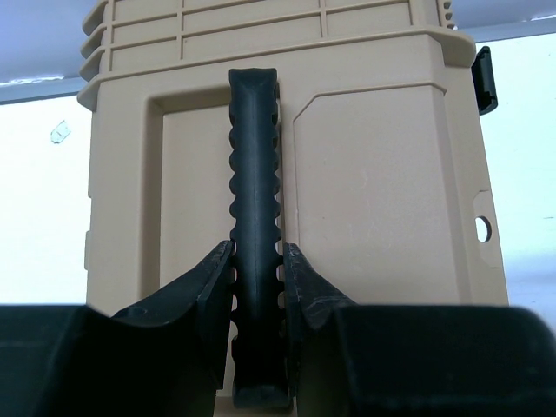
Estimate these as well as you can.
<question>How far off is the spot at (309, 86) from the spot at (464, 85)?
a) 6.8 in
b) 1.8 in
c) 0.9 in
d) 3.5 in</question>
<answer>d)</answer>
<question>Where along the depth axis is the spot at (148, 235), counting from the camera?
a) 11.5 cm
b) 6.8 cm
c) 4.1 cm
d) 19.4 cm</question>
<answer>d)</answer>
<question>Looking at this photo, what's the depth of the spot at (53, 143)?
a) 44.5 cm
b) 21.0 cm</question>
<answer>a)</answer>
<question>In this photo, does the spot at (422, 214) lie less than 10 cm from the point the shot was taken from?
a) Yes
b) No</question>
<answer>b)</answer>
